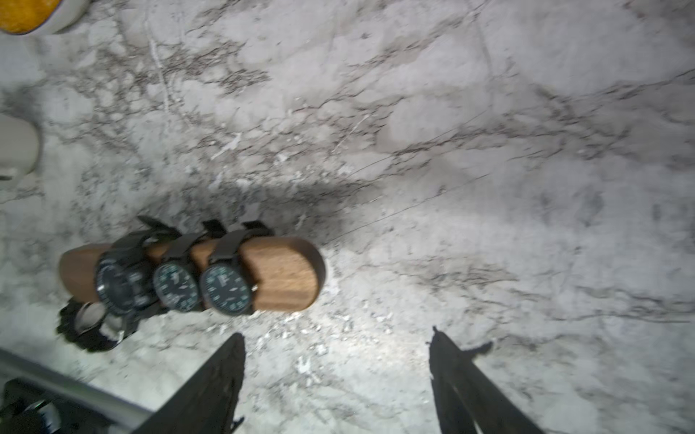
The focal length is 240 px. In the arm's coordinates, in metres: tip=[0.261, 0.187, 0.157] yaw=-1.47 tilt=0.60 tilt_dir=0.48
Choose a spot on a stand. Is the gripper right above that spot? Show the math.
Stand: pixel (285, 278)
Where the gripper would land: (377, 281)
Error right in the image ≈ -0.056 m
Error up in the image ≈ 0.013 m
Image right, in the arm's axes = (cos(yaw), sin(yaw)) = (cos(-1.47), sin(-1.47)) = (0.101, -0.995)
Image up, in the arm's axes = (-sin(yaw), cos(yaw)) = (0.995, 0.101)
Move = error right * image right + error up * image up = -0.056 * (0.101, -0.995) + 0.013 * (0.995, 0.101) = (0.007, 0.057) m
New position = tip + move = (0.261, 0.187) + (0.007, 0.057) = (0.268, 0.244) m
Distance to move = sqrt(0.007^2 + 0.057^2) = 0.057 m
Lined up (within 0.02 m)? 0.057 >= 0.02, so no
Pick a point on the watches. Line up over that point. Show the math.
Watches: pixel (175, 287)
Where the gripper would land: (377, 281)
Error right in the image ≈ -0.145 m
Error up in the image ≈ 0.004 m
Image right, in the arm's axes = (cos(yaw), sin(yaw)) = (cos(-1.47), sin(-1.47)) = (0.101, -0.995)
Image up, in the arm's axes = (-sin(yaw), cos(yaw)) = (0.995, 0.101)
Move = error right * image right + error up * image up = -0.145 * (0.101, -0.995) + 0.004 * (0.995, 0.101) = (-0.011, 0.145) m
New position = tip + move = (0.261, 0.187) + (-0.011, 0.145) = (0.250, 0.332) m
Distance to move = sqrt((-0.011)^2 + 0.145^2) = 0.145 m
Already lined up (within 0.02 m)? 0.145 >= 0.02, so no
